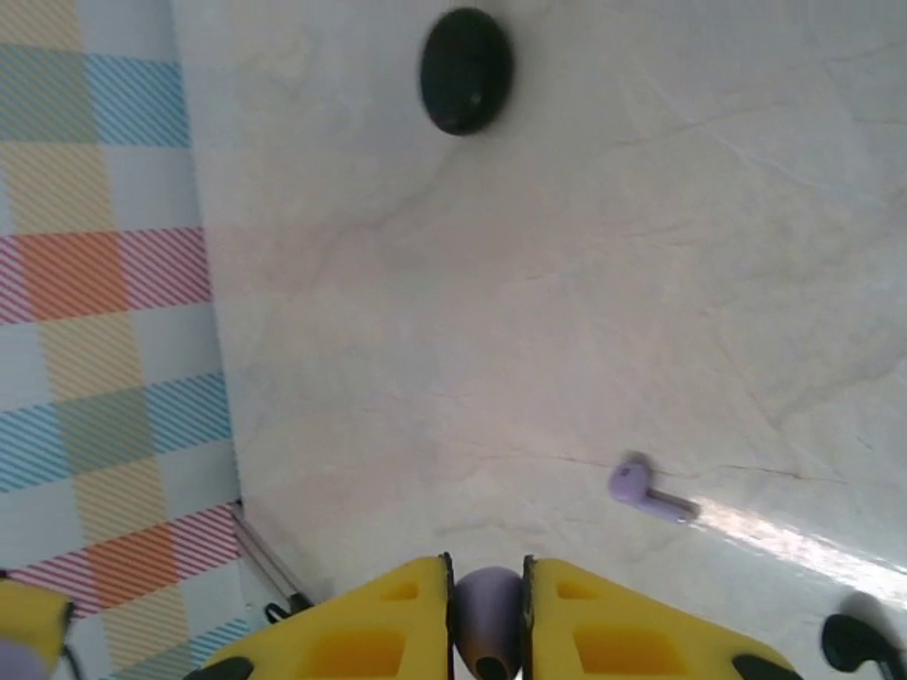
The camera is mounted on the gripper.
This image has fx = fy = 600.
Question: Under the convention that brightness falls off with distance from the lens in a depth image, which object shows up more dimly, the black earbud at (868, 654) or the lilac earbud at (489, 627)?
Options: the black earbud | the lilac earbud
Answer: the black earbud

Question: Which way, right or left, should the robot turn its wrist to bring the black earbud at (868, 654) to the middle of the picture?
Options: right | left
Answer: right

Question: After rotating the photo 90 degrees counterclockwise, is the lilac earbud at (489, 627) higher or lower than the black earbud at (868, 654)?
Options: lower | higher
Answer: lower

